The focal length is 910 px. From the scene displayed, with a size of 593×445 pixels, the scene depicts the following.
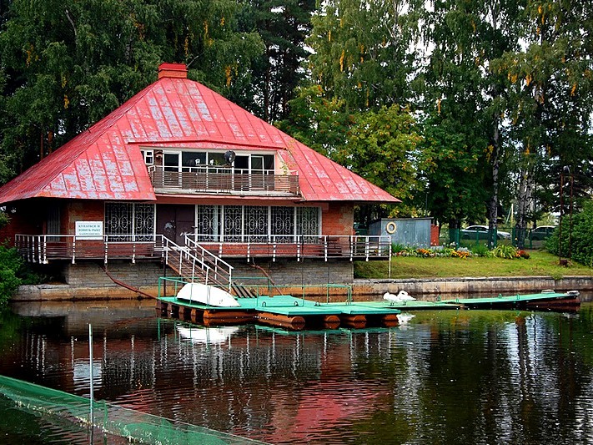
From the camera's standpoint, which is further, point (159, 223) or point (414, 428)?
point (159, 223)

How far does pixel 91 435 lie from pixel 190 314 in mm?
16652

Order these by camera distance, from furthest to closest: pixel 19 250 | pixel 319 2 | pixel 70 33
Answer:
1. pixel 319 2
2. pixel 70 33
3. pixel 19 250

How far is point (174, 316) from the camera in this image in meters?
32.3

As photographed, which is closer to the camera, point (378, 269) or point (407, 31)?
point (378, 269)

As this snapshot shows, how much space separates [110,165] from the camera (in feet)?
127

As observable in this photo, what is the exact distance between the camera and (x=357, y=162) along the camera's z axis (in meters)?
52.3

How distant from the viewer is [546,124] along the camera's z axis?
57.0 metres

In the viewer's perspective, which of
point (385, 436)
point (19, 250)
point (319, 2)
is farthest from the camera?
point (319, 2)

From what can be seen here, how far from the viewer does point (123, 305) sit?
35.8 metres

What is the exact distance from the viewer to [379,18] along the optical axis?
5653cm

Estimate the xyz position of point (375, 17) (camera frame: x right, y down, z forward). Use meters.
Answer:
(4.90, -12.69, 56.34)

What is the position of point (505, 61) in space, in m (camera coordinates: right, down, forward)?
(12.06, -9.31, 52.76)

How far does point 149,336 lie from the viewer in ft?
87.6

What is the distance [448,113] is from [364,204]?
15421 mm

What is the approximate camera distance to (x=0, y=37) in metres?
48.8

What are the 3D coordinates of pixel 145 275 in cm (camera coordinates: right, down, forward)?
(-638, 222, 3840)

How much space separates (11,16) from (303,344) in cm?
3670

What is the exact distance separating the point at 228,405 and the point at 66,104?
33365 mm

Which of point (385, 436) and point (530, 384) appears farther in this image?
point (530, 384)

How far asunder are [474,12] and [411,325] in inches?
1220

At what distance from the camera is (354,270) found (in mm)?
43875

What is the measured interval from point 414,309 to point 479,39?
26377 mm
